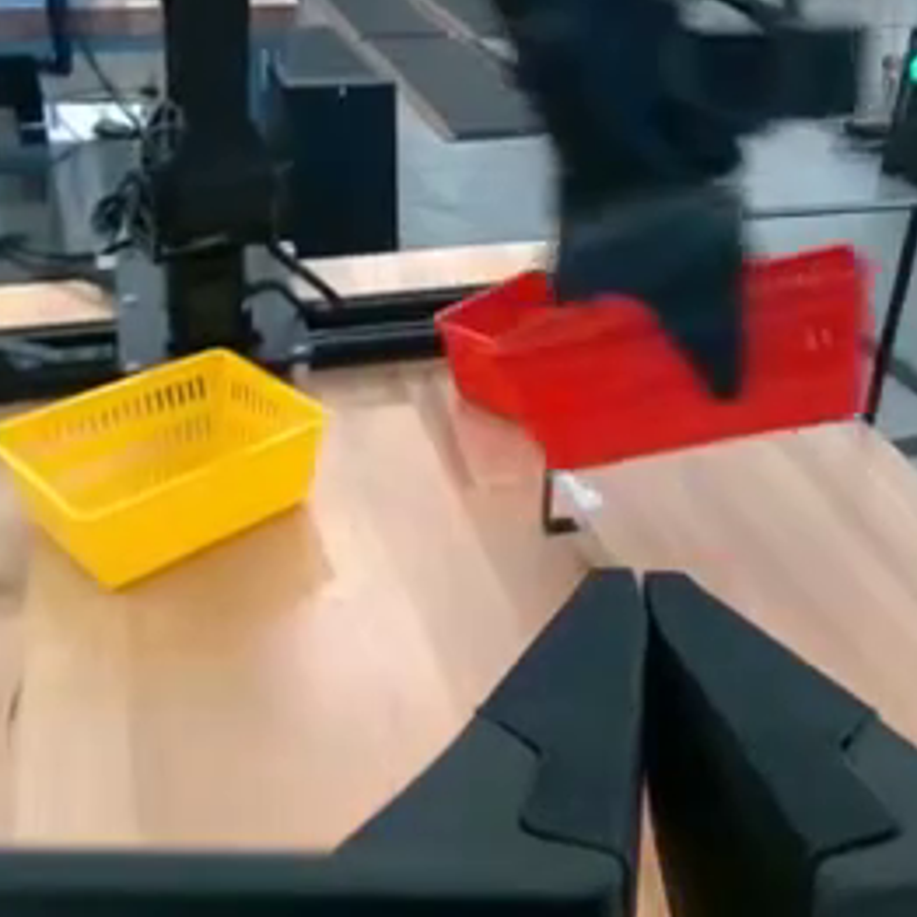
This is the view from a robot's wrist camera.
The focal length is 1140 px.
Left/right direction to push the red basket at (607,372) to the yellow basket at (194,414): left.
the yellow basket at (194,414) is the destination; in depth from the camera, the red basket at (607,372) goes farther
